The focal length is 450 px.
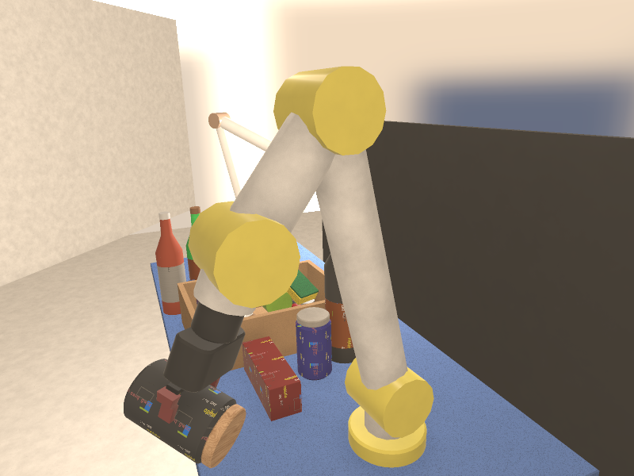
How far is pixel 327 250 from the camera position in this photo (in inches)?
79.78

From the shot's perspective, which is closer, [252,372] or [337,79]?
[337,79]

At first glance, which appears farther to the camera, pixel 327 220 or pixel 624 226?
pixel 624 226

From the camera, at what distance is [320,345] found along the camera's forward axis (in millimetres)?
983

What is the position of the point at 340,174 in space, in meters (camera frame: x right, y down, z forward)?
(0.031, -0.084, 0.602)

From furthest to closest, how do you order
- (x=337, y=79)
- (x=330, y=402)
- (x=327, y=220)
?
1. (x=330, y=402)
2. (x=327, y=220)
3. (x=337, y=79)

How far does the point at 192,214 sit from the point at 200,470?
74.7 cm

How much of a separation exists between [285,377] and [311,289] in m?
0.384

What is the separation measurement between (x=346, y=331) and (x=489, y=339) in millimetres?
381

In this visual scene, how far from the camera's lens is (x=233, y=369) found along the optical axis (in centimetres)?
105.9

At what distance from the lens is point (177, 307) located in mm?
1335

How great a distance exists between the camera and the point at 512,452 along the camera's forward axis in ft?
2.609

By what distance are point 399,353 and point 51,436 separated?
2117mm

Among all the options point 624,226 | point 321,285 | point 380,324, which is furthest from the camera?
point 321,285

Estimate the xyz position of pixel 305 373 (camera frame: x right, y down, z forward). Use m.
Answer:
(-0.025, 0.300, 1.007)

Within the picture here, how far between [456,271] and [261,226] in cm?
84.2

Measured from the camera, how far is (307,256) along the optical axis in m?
1.799

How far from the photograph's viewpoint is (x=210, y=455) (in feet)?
1.849

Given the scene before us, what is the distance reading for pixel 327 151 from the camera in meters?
0.573

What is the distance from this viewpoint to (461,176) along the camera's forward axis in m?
1.155

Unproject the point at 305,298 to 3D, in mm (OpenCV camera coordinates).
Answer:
(-31, 166, 1243)

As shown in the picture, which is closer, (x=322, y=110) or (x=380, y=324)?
(x=322, y=110)

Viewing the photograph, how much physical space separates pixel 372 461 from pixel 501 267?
0.551 m
